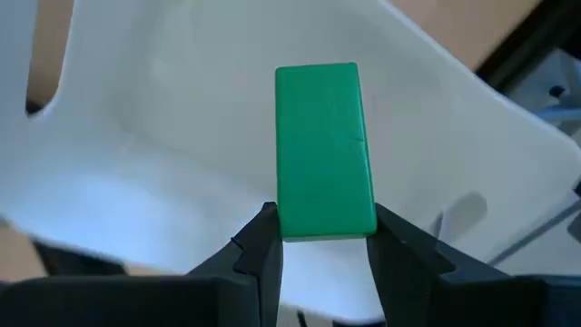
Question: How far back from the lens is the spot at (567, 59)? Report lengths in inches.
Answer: about 6.8 inches

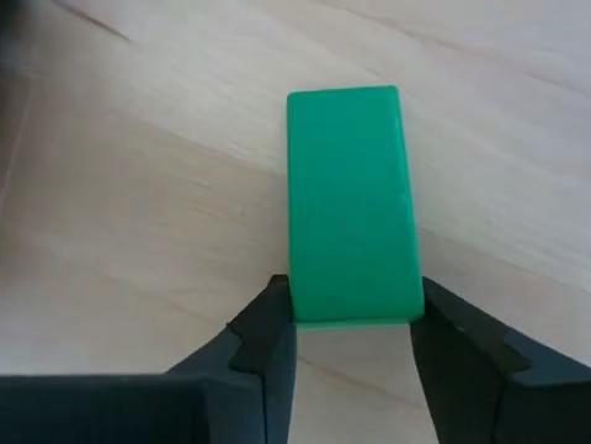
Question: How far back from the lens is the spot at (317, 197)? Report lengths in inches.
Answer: about 3.6 inches

